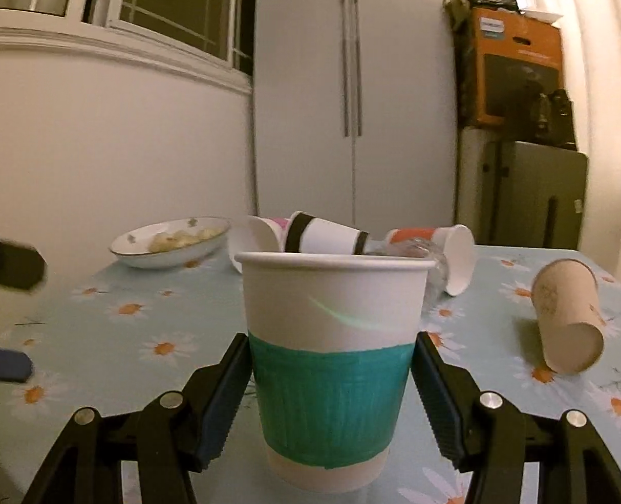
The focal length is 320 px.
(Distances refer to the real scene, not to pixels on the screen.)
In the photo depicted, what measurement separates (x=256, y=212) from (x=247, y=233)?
137.4 cm

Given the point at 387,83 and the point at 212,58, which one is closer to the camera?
the point at 212,58

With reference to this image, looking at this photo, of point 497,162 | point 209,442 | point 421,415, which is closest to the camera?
point 209,442

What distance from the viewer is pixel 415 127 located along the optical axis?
1.350 meters

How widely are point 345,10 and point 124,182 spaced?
1.304 metres

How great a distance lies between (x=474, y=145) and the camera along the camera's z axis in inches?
46.32

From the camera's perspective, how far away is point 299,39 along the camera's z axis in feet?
4.345

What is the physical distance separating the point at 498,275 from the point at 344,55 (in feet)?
4.521

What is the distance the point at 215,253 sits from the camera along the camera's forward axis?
1.558ft

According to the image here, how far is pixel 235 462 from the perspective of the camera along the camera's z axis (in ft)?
0.452

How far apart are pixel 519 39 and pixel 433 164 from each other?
2.470ft

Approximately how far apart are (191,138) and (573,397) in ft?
4.047

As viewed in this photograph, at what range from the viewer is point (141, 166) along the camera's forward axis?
81.8 centimetres

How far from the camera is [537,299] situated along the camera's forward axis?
8.60 inches

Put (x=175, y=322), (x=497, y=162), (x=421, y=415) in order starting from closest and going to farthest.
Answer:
(x=421, y=415)
(x=175, y=322)
(x=497, y=162)

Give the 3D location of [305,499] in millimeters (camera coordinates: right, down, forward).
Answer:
(-4, 118, 116)

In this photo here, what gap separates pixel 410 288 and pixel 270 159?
5.136 ft

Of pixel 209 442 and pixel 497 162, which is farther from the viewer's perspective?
pixel 497 162

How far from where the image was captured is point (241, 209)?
5.039 ft

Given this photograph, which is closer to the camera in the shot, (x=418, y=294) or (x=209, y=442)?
(x=209, y=442)

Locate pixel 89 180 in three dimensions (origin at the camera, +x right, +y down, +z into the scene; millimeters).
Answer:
(-554, -181, 629)

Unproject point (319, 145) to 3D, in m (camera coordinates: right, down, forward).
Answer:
(0.039, -0.522, 1.483)

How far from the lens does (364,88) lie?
1.344 m
